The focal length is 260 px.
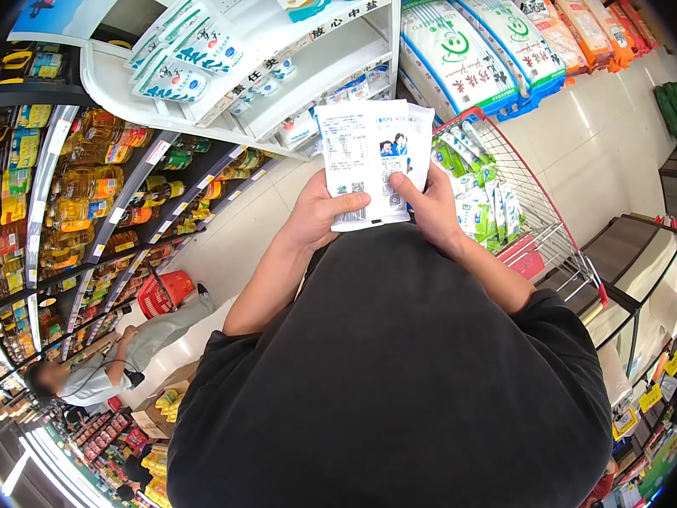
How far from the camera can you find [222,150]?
3.218ft

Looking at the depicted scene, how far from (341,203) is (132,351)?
149.9 cm

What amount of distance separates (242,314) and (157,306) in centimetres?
194.3

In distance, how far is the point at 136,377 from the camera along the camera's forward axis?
1.057 metres

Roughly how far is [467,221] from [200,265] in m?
1.831

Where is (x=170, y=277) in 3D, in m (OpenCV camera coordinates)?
(-1.308, 0.181, 1.718)

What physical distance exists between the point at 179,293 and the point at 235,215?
772mm

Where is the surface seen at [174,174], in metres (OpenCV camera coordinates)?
(-0.768, -0.382, 1.011)

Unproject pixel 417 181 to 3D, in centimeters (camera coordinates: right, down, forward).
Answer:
(10.6, -9.8, 32.9)

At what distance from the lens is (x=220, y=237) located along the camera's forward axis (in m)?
1.742

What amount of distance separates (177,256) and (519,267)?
217.3cm

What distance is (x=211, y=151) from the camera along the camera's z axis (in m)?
0.992

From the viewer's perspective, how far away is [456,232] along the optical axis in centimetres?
32.7

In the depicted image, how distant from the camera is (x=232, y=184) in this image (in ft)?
4.886

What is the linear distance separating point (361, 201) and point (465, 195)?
2.420ft

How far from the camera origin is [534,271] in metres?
0.778

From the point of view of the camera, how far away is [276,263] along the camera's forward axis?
1.163 feet

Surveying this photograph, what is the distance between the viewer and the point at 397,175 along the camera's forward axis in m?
0.298
